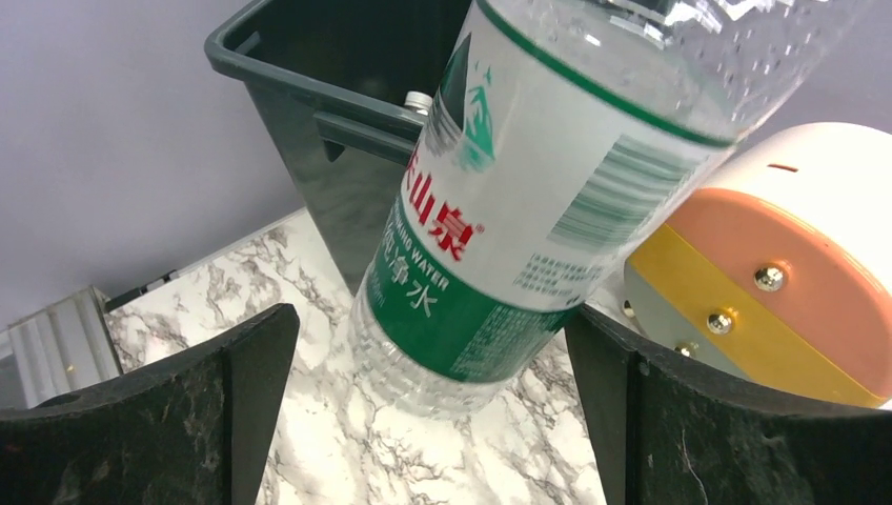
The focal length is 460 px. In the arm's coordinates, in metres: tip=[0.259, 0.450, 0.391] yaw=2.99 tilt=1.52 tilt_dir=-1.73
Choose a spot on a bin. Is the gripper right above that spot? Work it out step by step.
Bin: pixel (317, 105)
Where the gripper would land: (428, 311)
Error right in the picture ≈ -0.069 m
Error up in the picture ≈ 0.162 m
Picture right, in the arm's axes = (cos(yaw), sin(yaw)) = (cos(2.99), sin(2.99)) = (-0.989, 0.151)
Picture up, in the arm's axes = (-sin(yaw), cos(yaw)) = (-0.151, -0.989)
Move = error right * picture right + error up * picture up = -0.069 * (-0.989, 0.151) + 0.162 * (-0.151, -0.989) = (0.044, -0.171) m
Target = tip + move = (0.259, 0.450) + (0.044, -0.171) = (0.303, 0.279) m
Length of the move = sqrt(0.044^2 + (-0.171)^2) = 0.177 m
Lined up (within 0.02 m)? 0.177 >= 0.02, so no
